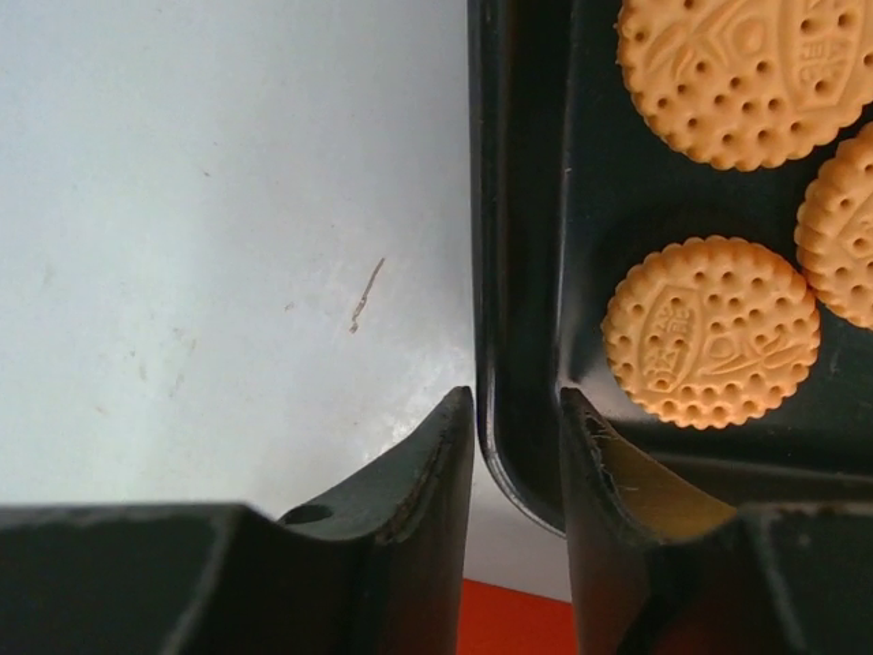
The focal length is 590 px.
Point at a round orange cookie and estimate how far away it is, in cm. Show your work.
Location: (712, 317)
Opposite edges: (617, 379), (805, 285)
Apparent size = √((805 - 617)² + (379 - 285)²) = 210 px
Actual size ≈ 4.3 cm
Distance from the camera = focal length · actual size / apparent size = 590 · 4.3 / 210 = 12.1 cm
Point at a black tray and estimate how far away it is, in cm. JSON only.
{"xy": [592, 197], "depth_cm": 12.3}
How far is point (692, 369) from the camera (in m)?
0.128
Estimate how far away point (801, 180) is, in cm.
11.5
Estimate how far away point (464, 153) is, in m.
0.130
